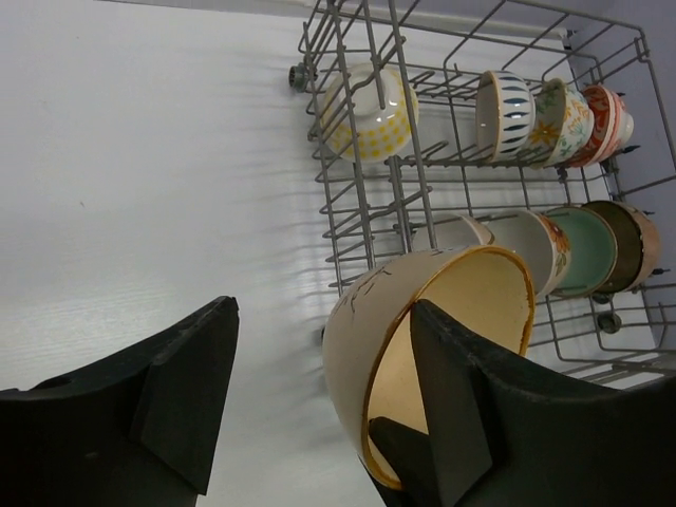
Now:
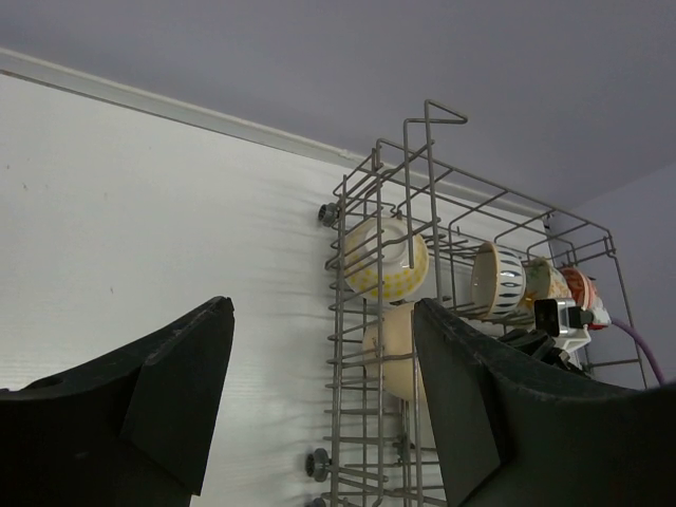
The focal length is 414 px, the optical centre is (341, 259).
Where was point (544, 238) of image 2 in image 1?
[562, 57]
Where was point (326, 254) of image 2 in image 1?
[306, 123]
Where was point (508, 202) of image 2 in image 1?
[515, 22]
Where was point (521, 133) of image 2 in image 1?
out of view
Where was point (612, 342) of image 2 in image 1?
[646, 162]
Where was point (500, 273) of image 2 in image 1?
[502, 103]
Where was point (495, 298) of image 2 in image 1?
[500, 134]
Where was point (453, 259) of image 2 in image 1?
[453, 103]
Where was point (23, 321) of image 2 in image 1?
[3, 252]
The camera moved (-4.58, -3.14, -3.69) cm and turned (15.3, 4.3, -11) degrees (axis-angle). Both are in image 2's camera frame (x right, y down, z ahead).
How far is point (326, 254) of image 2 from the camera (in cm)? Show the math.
Match in image 1: (306, 123)
Lens distortion: small
Corrected for the turn = (306, 123) rotated by (-15.3, -4.3, 11) degrees = (292, 230)
Parallax in x = 292 - 326 = -34 px
Pixels from centre = 292 - 341 = -49 px
Depth = (focal length * move right - pixels from centre * move ahead) / parallax = (414 * (-4.58) - (-49) * (-3.69)) / (-34) = (-1896.12 - 180.81) / (-34) = -2076.93 / (-34) = 61.1 cm
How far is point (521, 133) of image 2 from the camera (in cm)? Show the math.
Match in image 1: out of view, so can't triangulate
Depth: about 65.8 cm
